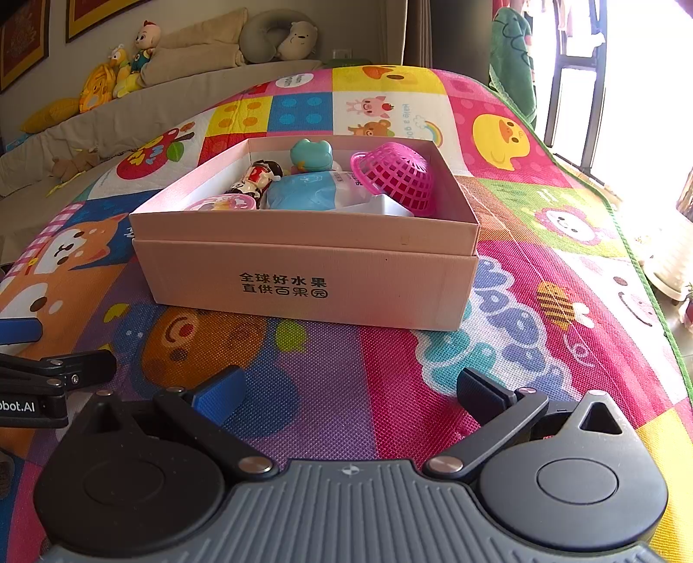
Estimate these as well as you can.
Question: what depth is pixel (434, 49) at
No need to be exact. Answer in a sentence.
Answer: Relative to the camera, pixel (434, 49) sits at a depth of 748 mm.

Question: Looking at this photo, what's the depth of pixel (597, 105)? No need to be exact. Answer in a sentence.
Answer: The depth at pixel (597, 105) is 1621 mm.

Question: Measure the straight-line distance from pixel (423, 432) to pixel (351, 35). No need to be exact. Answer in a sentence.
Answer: The distance from pixel (423, 432) to pixel (351, 35) is 1423 mm.

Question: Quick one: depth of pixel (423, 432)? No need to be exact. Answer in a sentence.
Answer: From the viewpoint of this photo, pixel (423, 432) is 131 mm away.

